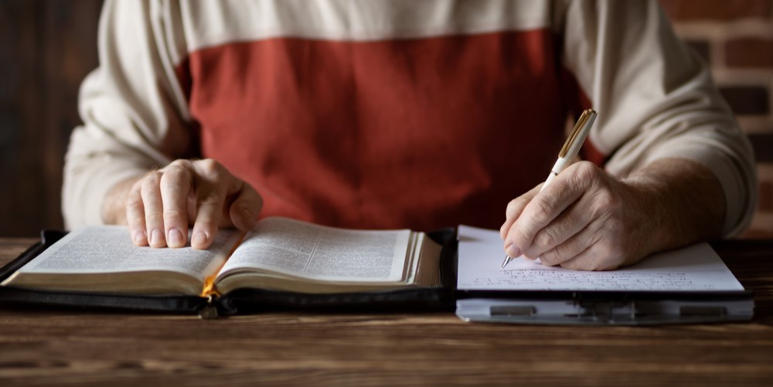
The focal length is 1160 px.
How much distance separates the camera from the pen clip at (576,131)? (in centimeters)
84 centimeters.
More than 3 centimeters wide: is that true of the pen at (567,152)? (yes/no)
No.
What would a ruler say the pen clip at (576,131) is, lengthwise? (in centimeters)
4 centimeters.
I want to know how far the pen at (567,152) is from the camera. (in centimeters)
84 centimeters.
